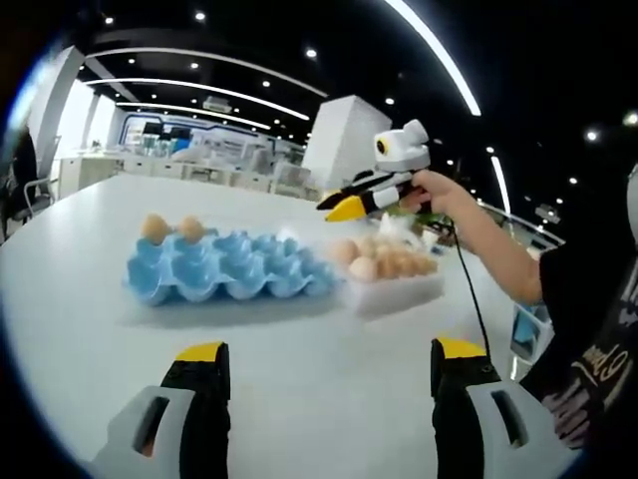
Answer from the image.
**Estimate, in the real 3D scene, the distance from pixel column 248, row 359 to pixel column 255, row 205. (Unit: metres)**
0.62

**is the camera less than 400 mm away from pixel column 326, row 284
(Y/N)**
Y

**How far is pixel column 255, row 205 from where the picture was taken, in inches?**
27

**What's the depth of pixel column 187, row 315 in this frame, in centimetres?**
15

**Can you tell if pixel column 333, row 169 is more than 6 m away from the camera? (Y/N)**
N

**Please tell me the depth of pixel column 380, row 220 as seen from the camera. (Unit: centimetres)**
117

